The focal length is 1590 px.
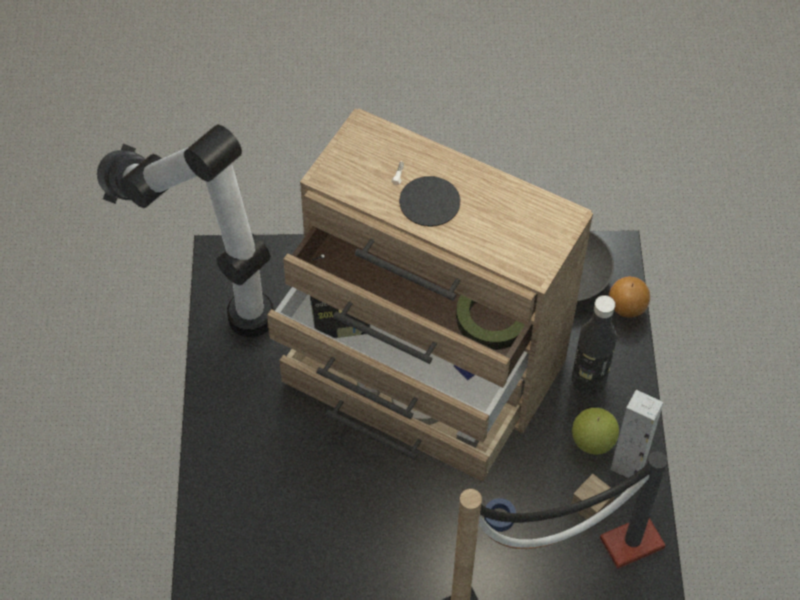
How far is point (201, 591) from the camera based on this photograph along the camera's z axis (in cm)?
247.0

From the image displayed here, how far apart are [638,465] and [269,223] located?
1611 mm

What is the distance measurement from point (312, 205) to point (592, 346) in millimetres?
514

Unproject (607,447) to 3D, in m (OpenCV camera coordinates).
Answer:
(0.334, 0.238, 2.567)

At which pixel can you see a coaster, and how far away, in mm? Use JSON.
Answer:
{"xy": [429, 201], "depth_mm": 2361}

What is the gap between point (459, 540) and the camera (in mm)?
2190

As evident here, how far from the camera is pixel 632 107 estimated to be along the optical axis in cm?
412.9

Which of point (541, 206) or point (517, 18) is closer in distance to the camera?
point (541, 206)

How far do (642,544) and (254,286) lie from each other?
2.468 ft

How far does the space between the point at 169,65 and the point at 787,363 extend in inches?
69.25

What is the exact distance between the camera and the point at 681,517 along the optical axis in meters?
3.490

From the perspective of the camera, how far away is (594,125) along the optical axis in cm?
409.4

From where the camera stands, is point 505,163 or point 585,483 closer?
point 585,483

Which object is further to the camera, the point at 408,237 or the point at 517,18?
the point at 517,18

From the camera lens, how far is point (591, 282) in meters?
2.785

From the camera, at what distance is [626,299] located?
270.5 cm

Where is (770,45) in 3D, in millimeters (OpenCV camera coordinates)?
(988, -679, 4251)

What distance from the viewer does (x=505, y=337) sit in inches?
94.39
